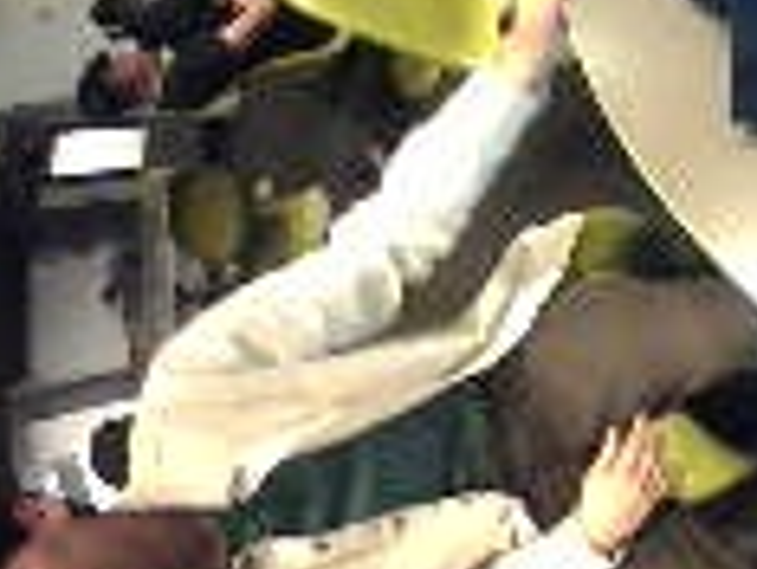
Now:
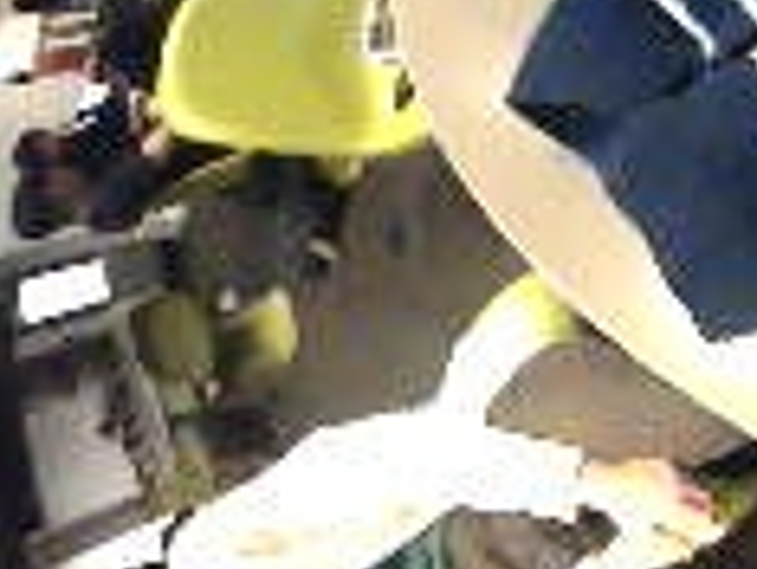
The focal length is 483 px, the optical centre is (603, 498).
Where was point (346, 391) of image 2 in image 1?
hidden
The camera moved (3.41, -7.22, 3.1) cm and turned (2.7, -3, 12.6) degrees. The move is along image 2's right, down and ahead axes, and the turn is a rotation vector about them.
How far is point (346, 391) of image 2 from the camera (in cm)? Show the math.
Match in image 1: hidden, so can't triangulate
Depth by eye ≈ 207.1 cm
